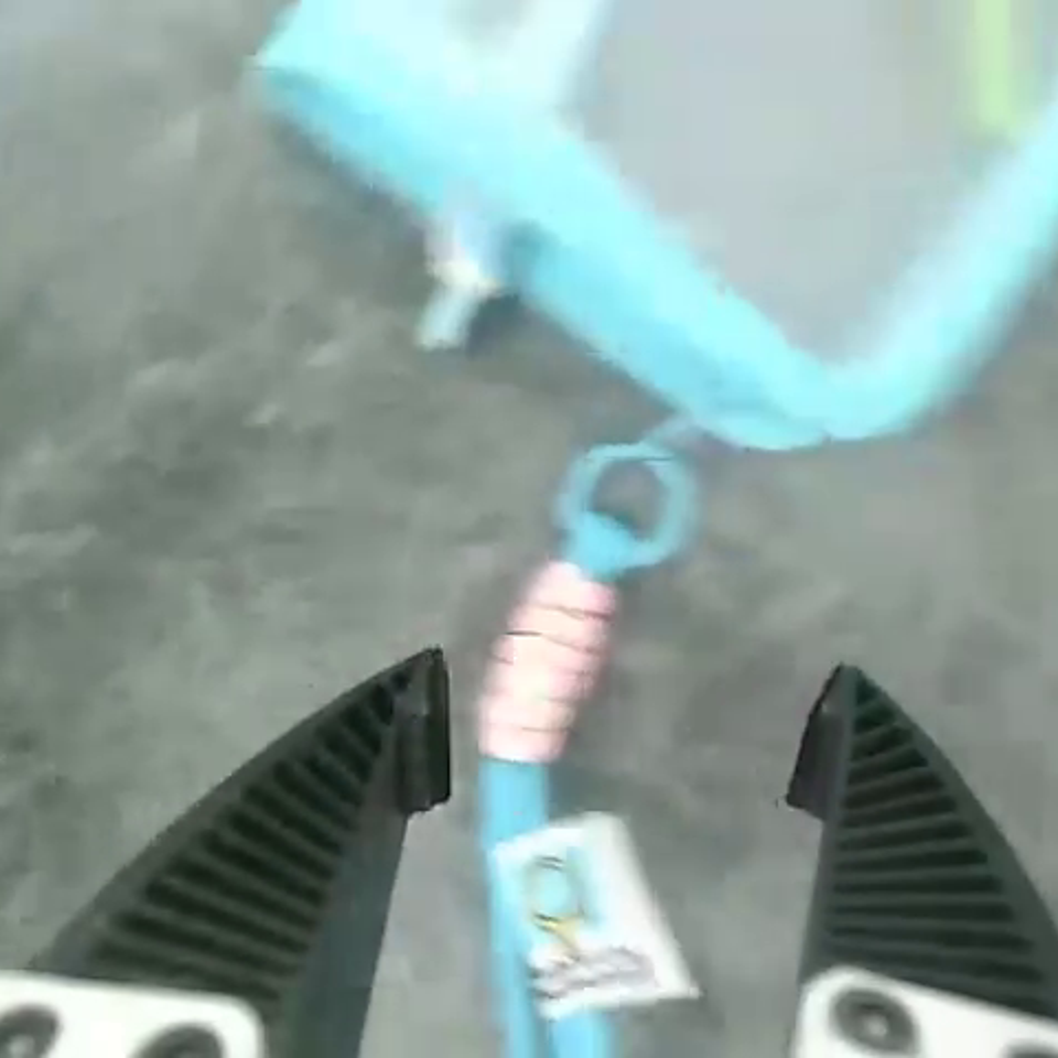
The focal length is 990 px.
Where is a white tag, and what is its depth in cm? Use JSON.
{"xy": [598, 948], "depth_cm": 16.9}
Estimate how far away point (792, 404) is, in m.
0.16
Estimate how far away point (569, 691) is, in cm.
18.0
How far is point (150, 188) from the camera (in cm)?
17.1
